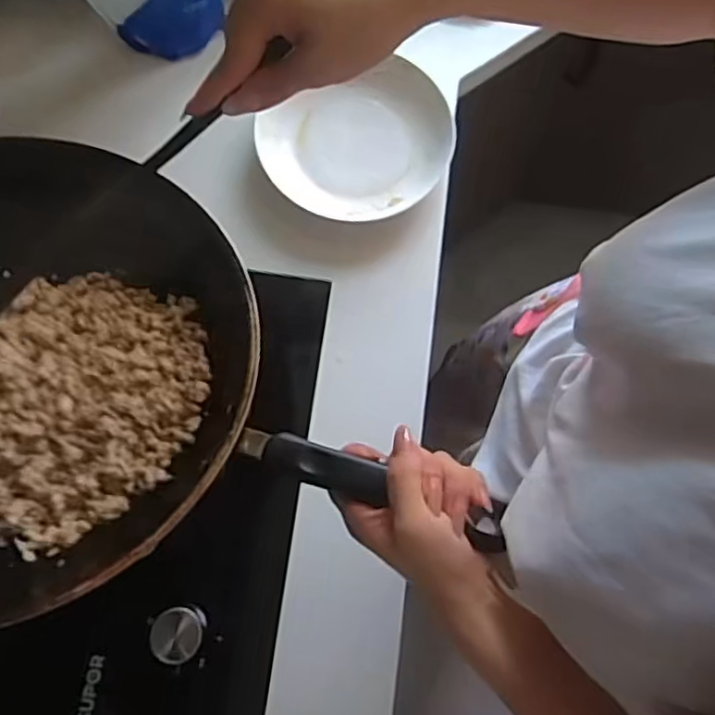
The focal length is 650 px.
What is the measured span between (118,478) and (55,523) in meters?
0.048

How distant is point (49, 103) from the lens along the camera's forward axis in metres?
0.660

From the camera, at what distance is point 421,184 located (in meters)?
0.634

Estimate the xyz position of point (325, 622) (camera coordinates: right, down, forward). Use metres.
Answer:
(-0.044, 0.372, 0.966)

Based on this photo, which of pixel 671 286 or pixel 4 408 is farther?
pixel 4 408

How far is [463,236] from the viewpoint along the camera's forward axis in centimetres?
143.7

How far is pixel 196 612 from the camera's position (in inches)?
21.01

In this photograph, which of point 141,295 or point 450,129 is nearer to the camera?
point 141,295

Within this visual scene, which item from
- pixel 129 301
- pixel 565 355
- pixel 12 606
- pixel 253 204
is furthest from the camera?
pixel 253 204

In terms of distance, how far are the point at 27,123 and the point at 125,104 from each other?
0.316 ft

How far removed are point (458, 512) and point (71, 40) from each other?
1.941ft

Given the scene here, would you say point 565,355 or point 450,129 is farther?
point 450,129

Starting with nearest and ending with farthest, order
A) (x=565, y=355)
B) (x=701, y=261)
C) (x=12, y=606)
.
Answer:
(x=701, y=261)
(x=12, y=606)
(x=565, y=355)

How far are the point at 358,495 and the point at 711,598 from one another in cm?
21.1

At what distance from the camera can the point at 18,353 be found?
49.3cm

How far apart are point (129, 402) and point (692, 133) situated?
1157 millimetres

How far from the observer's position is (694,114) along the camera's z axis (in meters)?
1.149

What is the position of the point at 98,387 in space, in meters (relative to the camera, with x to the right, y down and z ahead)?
(-0.190, 0.020, 0.495)

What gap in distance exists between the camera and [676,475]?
0.279m

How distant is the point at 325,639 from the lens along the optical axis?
95.2 cm

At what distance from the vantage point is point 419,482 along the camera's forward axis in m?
0.397

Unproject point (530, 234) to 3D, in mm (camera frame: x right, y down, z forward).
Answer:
(386, -276, 1410)

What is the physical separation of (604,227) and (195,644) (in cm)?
117.4
